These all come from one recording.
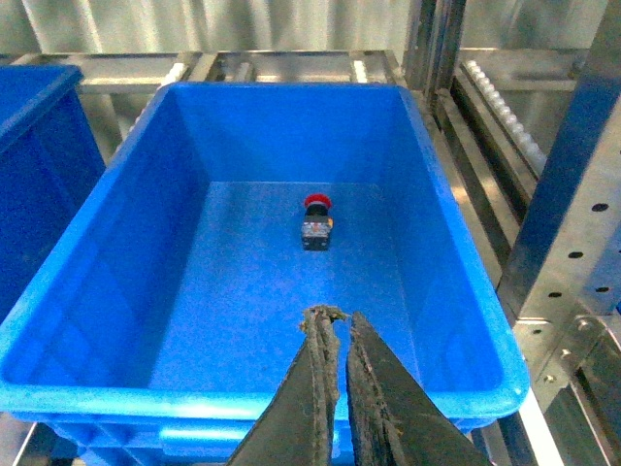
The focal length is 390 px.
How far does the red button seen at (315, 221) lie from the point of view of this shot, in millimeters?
533
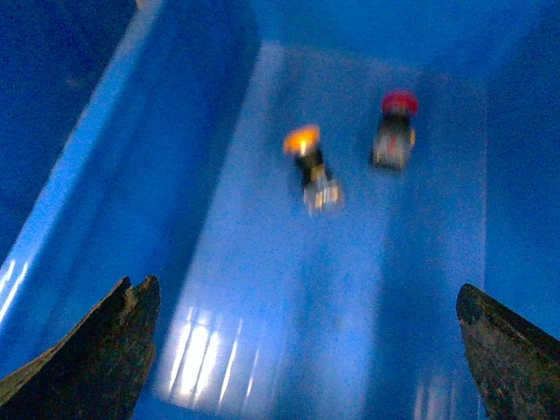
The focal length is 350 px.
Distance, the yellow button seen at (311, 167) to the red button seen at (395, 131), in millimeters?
97
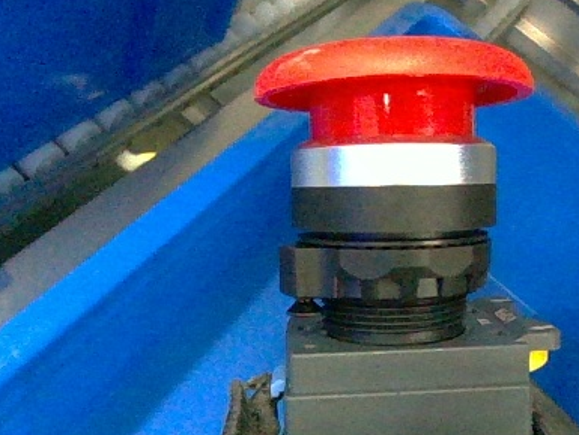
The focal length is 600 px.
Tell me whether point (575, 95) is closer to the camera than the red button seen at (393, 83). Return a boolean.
False
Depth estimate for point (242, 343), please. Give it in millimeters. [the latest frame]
419
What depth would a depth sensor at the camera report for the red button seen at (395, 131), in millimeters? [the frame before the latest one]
357
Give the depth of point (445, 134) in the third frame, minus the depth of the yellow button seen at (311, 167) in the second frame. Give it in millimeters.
-269
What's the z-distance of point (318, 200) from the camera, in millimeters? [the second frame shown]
349
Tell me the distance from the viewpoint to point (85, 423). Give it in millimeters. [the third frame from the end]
243
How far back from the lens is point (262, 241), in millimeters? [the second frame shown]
346
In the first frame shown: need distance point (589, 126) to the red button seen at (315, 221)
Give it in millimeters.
330
